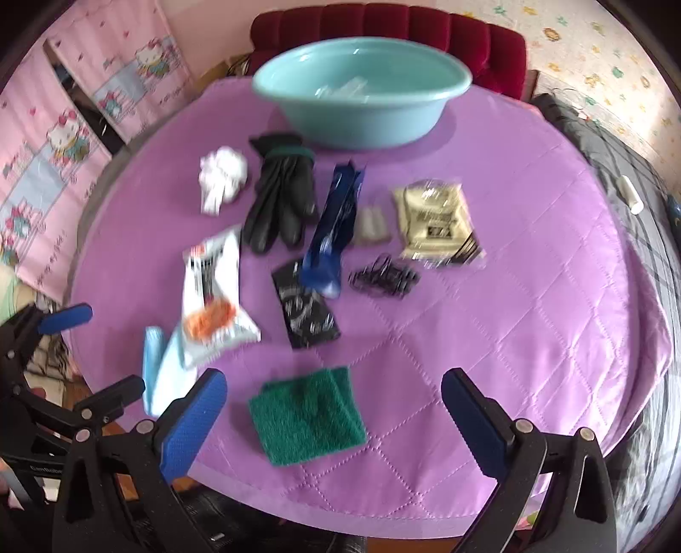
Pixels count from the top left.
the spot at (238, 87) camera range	40.1 cm
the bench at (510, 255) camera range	20.6 cm
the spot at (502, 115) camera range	29.2 cm
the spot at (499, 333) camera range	18.4 cm
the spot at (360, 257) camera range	23.0 cm
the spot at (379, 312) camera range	20.8 cm
